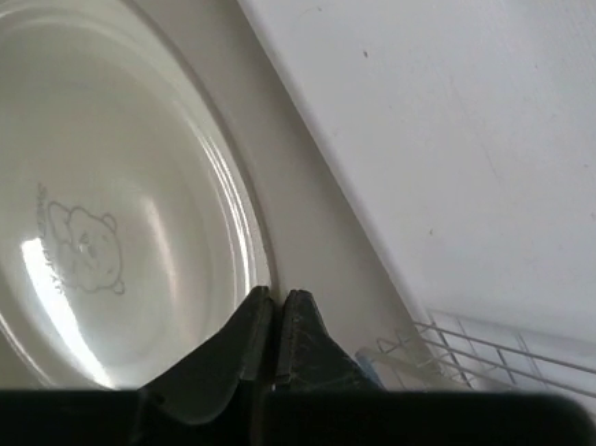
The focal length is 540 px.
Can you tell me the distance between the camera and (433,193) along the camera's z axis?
1.801 ft

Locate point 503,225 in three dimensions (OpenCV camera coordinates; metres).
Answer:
(0.184, 0.002, 0.480)

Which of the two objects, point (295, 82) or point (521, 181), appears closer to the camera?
point (521, 181)

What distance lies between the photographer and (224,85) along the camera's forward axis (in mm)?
723

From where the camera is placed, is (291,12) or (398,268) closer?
(291,12)

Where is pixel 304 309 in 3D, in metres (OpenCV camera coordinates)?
(0.002, 0.020, 0.121)

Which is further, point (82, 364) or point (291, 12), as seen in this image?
point (291, 12)

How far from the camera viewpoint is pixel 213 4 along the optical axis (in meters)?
0.721

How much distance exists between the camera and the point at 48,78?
0.184 meters

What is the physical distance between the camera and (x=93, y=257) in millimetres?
203

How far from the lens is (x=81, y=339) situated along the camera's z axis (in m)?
0.214

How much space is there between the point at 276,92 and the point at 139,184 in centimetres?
58.9

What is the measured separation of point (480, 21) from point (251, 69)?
410 mm

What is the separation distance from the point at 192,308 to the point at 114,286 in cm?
3.7

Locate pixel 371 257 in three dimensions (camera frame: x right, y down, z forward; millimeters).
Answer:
(108, 52, 787)

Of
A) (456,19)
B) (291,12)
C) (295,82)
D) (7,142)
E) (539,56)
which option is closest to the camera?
(7,142)

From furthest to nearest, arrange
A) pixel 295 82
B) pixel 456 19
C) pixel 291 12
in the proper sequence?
pixel 295 82, pixel 291 12, pixel 456 19

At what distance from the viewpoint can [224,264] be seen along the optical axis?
0.561 ft

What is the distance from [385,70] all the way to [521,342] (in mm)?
312

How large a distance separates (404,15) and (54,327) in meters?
0.362

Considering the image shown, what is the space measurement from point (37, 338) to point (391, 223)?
1.649 ft

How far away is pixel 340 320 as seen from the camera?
2.518 feet

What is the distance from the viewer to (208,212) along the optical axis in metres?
0.171
